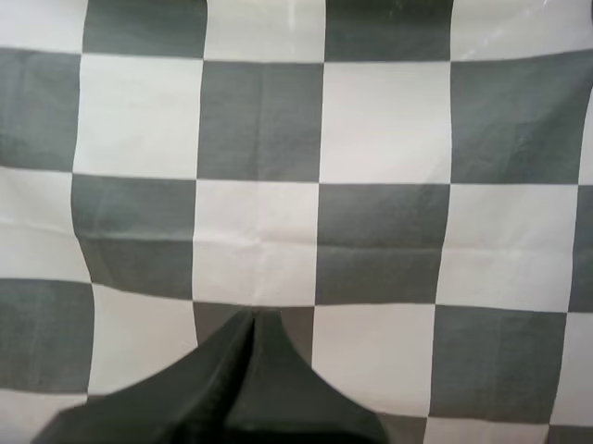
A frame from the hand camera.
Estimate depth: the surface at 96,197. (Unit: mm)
453mm

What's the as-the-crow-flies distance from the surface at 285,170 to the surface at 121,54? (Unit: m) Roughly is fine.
0.26m

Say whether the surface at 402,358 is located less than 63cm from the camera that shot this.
yes

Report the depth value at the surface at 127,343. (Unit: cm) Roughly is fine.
49cm

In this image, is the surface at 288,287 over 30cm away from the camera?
yes

